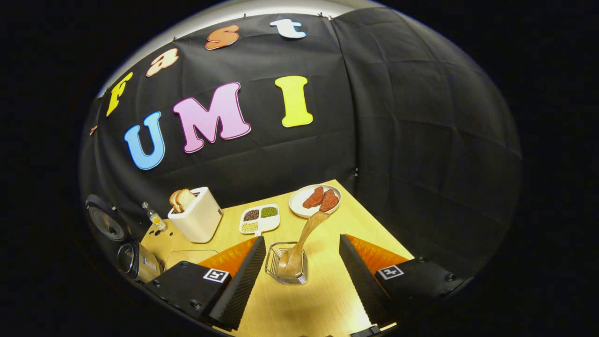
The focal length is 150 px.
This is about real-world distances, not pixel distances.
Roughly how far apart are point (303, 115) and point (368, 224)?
639 millimetres

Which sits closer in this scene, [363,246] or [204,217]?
[363,246]

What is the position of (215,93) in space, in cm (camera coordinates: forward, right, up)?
(53.6, -40.0, 42.5)

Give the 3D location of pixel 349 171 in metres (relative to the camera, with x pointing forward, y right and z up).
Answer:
(0.935, 0.318, 0.009)

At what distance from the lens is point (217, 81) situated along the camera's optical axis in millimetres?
514

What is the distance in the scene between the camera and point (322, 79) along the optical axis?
68.2cm

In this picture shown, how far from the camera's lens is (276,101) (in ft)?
2.151

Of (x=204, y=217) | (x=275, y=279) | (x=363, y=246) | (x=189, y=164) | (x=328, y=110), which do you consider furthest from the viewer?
(x=328, y=110)

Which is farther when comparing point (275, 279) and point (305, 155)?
point (305, 155)

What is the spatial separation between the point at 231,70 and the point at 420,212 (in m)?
1.289

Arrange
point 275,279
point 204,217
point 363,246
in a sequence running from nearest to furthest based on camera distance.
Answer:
1. point 363,246
2. point 275,279
3. point 204,217

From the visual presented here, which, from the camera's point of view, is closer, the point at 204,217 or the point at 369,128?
the point at 204,217

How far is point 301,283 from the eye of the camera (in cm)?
25.3

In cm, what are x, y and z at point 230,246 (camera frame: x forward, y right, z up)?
(41.4, -23.7, -28.4)

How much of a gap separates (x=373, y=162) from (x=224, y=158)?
0.831m

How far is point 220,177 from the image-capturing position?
687 millimetres

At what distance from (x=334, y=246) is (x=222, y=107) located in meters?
0.767

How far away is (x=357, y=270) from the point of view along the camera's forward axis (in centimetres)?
8.0

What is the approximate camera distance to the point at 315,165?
841 millimetres

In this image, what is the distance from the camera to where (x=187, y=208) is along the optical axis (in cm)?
40.2

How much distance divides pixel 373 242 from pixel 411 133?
1.930ft

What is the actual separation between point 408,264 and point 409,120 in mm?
743

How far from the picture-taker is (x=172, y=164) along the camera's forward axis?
1.862 ft
